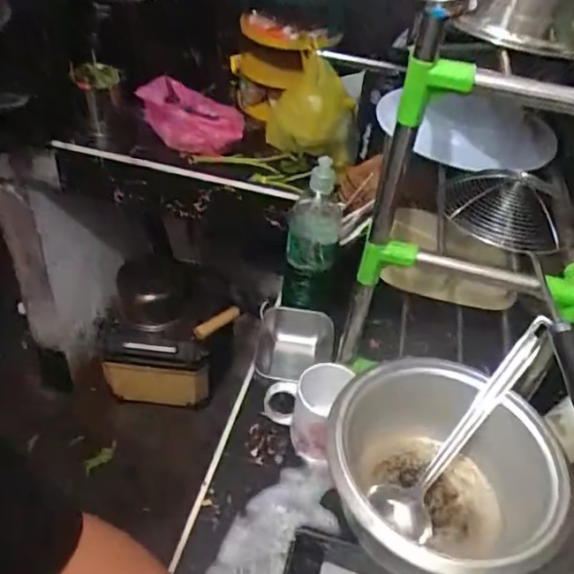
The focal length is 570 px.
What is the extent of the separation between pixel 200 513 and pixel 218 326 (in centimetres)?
93.6

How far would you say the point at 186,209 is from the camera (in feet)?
4.022

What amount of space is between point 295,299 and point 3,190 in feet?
2.755

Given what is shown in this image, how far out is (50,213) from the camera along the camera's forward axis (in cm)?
155.1

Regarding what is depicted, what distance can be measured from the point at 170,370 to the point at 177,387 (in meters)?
0.066

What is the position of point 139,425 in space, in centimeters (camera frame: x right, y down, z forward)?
(-46.4, 43.6, 181.4)

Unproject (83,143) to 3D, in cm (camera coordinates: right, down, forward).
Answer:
(-43.8, -30.9, 123.6)

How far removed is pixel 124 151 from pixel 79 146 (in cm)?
9.5

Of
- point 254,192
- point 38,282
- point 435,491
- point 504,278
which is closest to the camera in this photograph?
point 504,278

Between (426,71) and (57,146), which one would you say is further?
(57,146)

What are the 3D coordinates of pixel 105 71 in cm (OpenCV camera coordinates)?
(-36.5, -43.2, 115.5)

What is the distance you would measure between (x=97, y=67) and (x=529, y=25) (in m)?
0.860

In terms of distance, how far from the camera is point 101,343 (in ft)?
5.480

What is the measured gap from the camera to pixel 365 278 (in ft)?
2.055

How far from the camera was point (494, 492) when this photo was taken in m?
0.705

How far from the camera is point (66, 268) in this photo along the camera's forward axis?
161.8 cm

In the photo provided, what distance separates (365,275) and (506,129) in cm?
31.8

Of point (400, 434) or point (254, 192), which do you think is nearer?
point (400, 434)

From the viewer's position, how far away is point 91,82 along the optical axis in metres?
1.174

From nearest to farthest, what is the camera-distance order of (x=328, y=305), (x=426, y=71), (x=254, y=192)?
(x=426, y=71) < (x=328, y=305) < (x=254, y=192)

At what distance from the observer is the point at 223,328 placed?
1.563 meters

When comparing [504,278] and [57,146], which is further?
[57,146]

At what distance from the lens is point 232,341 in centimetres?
157.6
